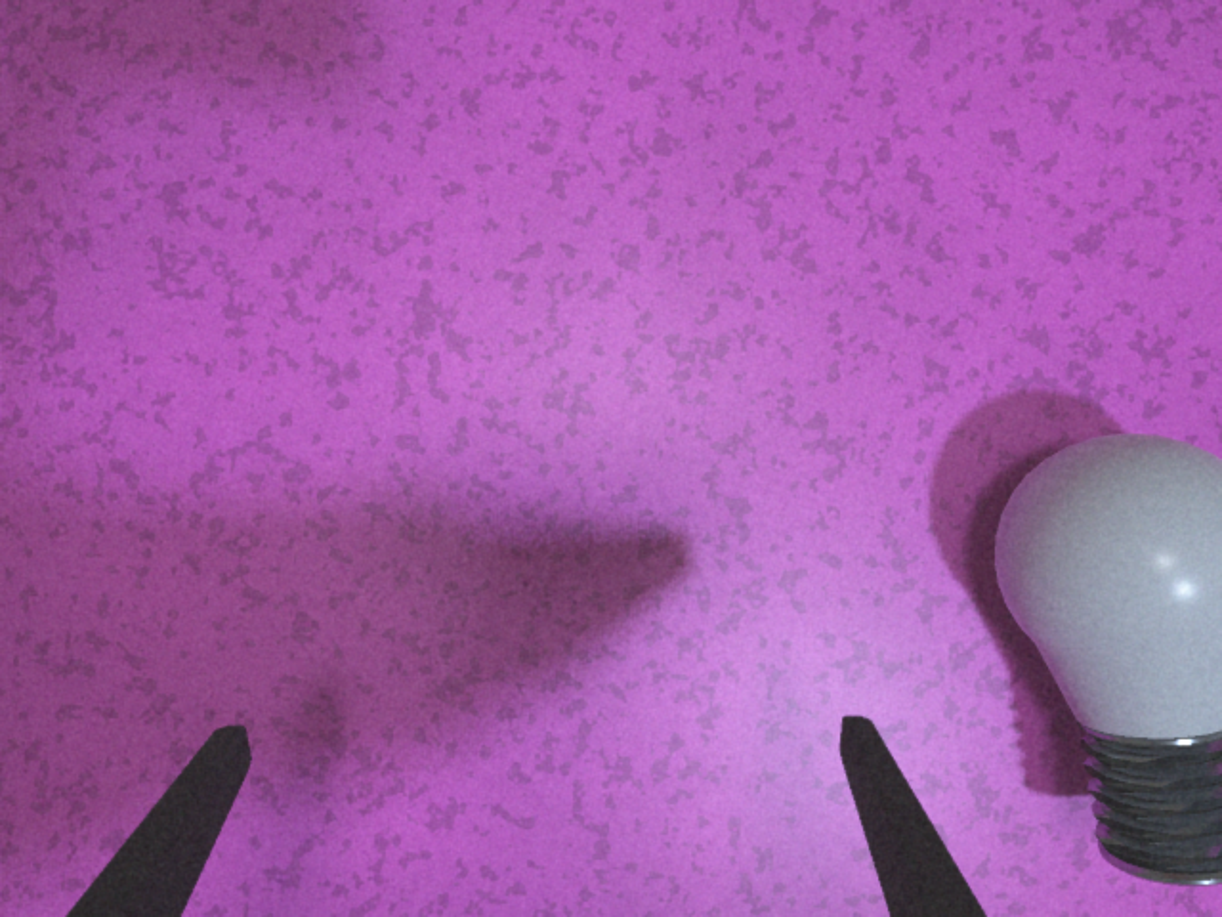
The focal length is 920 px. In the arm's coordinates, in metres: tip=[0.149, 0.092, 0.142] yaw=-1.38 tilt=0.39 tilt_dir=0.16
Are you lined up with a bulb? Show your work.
Bulb: at (1131, 637)
Where the gripper would land: (562, 651)
Offset right in the image ≈ 0.095 m
Offset up in the image ≈ 0.009 m
Image right, in the arm's axes = (cos(yaw), sin(yaw)) = (cos(-1.38), sin(-1.38)) = (0.190, -0.982)
Image up, in the arm's axes = (-sin(yaw), cos(yaw)) = (0.982, 0.190)
Move = offset right * image right + offset up * image up = 0.095 * (0.190, -0.982) + 0.009 * (0.982, 0.190) = (0.027, -0.092) m
Goal = tip + move = (0.149, 0.092) + (0.027, -0.092) = (0.176, 0.000) m
Distance to move = sqrt(0.027^2 + (-0.092)^2) = 0.096 m
Lined up (within 0.02 m)? 0.096 >= 0.02, so no
